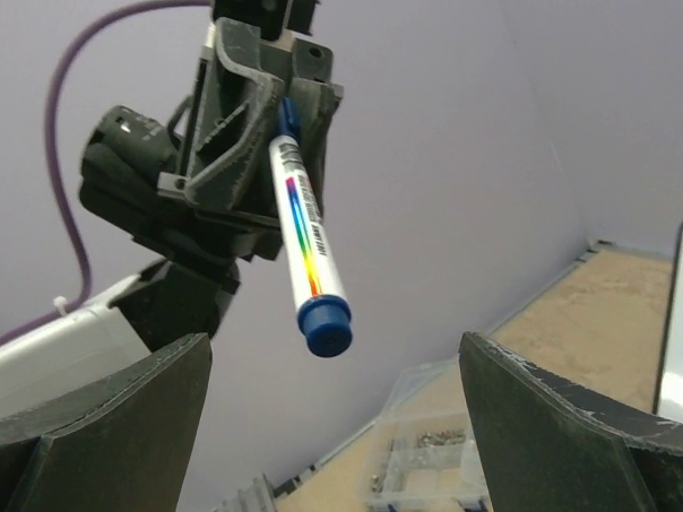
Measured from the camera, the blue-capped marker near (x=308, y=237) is 11.2 cm away.
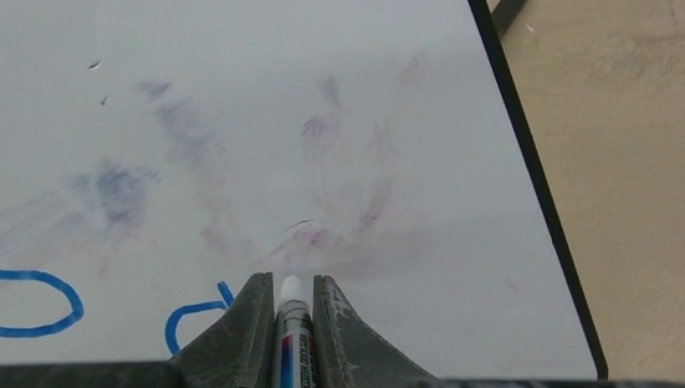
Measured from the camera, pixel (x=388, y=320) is 20.8 cm away.
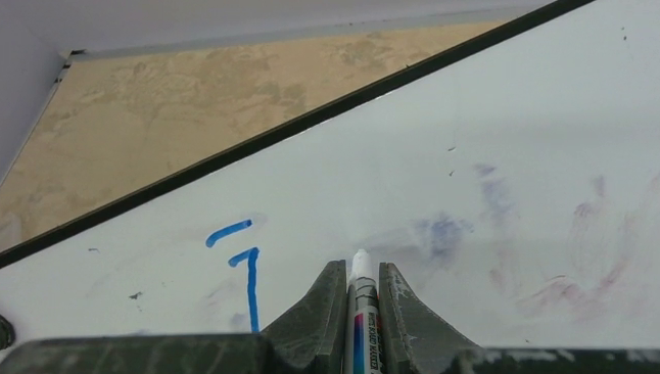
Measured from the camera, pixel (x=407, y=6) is 52.6 cm away.
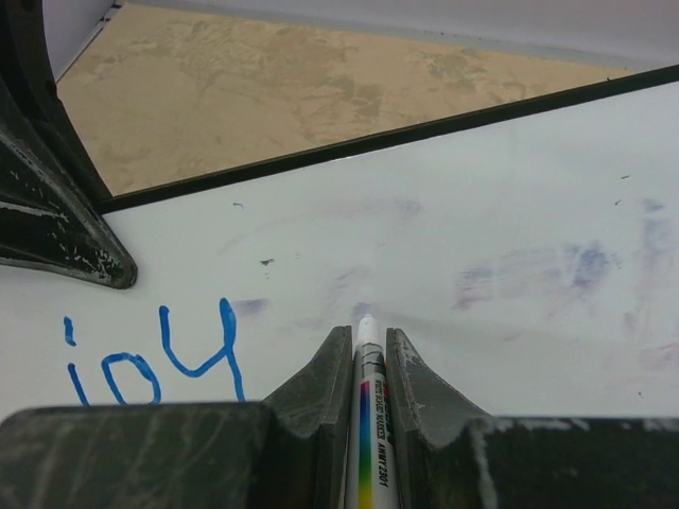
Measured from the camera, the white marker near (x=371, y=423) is 9.7 cm away.
